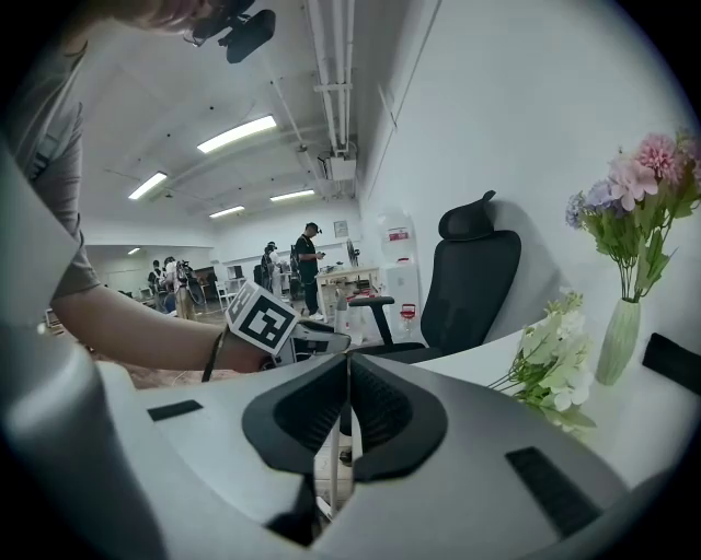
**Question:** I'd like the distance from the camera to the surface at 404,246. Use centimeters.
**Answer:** approx. 142.7 cm

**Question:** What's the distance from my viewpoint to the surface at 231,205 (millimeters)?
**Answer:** approx. 4195 mm

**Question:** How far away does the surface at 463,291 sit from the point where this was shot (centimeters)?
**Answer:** approx. 58.3 cm

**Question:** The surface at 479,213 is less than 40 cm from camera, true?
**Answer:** no

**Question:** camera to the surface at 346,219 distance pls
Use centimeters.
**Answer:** approx. 466.0 cm

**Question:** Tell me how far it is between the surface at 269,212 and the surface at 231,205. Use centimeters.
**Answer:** approx. 126.4 cm

